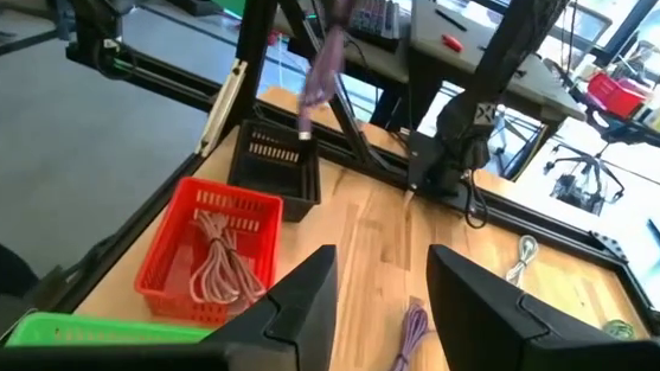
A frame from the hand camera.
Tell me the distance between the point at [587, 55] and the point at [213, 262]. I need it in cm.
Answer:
approx 342.0cm
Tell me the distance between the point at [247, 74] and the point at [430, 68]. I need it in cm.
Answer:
approx 48.3cm
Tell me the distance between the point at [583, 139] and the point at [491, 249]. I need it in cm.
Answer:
approx 337.3cm
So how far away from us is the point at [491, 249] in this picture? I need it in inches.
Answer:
Roughly 23.9in from the viewpoint.
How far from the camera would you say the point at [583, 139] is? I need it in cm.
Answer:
Its depth is about 328.2cm.
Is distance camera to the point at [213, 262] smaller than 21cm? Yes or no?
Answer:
No.
